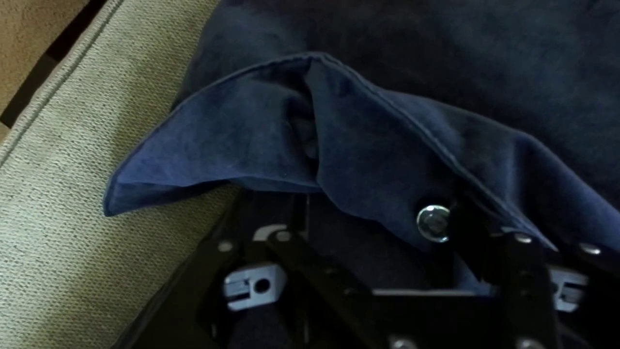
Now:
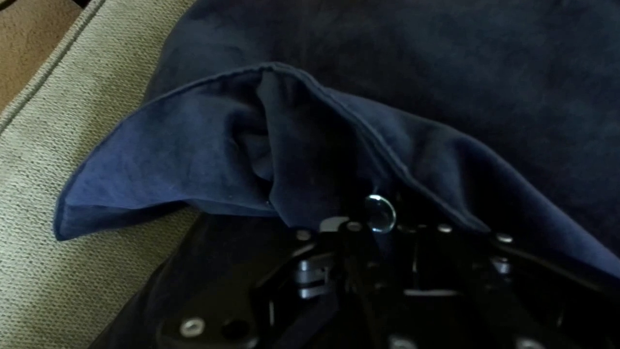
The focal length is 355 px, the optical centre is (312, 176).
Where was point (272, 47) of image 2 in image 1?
[308, 34]
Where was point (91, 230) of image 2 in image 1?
[136, 206]
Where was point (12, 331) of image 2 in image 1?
[60, 300]
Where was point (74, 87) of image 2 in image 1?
[110, 68]
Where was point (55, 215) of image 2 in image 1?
[106, 192]
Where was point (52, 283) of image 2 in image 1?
[96, 256]
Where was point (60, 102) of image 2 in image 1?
[96, 83]
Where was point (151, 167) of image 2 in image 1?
[210, 147]
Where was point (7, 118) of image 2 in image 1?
[45, 98]
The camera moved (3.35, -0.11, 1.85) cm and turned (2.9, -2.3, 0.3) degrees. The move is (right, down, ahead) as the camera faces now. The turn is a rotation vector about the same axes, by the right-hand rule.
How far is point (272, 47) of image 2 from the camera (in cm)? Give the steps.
Match in image 1: (308, 34)
Lens distortion: small
Corrected for the turn = (308, 34) rotated by (-2.9, 2.3, -0.3) degrees = (322, 54)
Disparity in x = 322 − 272 = 50 px
Pixels from centre = 322 − 312 = 10 px
Depth = (focal length × move right − pixels from centre × move ahead) / disparity = (355 × 3.35 − 10 × 1.85) / 50 = (1189.25 − 18.5) / 50 = 1170.75 / 50 = 23.4 cm
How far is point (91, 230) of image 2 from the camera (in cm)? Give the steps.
Match in image 1: (136, 206)
Lens distortion: small
Corrected for the turn = (136, 206) rotated by (-2.9, 2.3, -0.3) degrees = (153, 224)
Disparity in x = 153 − 91 = 62 px
Pixels from centre = 153 − 312 = -159 px
Depth = (focal length × move right − pixels from centre × move ahead) / disparity = (355 × 3.35 − (-159) × 1.85) / 62 = (1189.25 − (-294.15)) / 62 = 1483.4 / 62 = 23.9 cm
